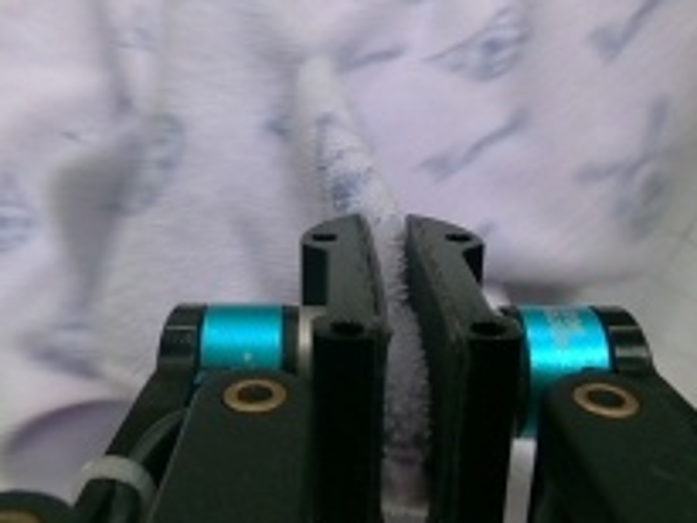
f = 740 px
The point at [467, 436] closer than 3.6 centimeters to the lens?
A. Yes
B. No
B
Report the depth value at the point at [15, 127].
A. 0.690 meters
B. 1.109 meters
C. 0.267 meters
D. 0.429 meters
C
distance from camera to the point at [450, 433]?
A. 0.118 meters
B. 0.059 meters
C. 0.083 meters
C
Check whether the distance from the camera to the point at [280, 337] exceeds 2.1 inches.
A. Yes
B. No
A
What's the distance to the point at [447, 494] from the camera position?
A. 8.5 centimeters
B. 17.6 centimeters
A
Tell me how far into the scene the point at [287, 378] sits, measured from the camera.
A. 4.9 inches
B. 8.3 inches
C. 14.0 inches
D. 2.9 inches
D
